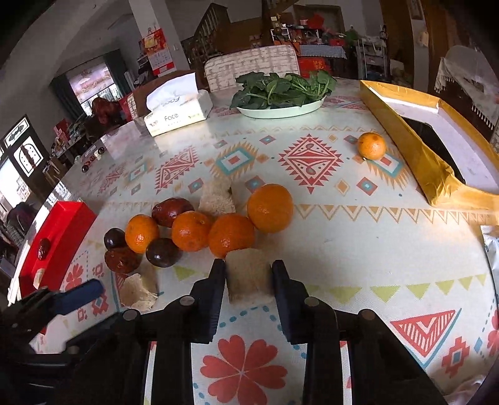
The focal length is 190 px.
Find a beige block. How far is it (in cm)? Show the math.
Pixel: (248, 275)
Endpoints: (246, 248), (252, 306)
Span in pixels = sqrt((252 - 246)^2 + (306 - 248)^2) = 58 px
Physical span: about 3.5 cm
Depth = focal length * physical span / span in pixels = 190 * 3.5 / 58 = 11.5 cm
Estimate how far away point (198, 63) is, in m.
2.55
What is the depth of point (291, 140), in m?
0.23
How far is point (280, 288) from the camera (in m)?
0.09
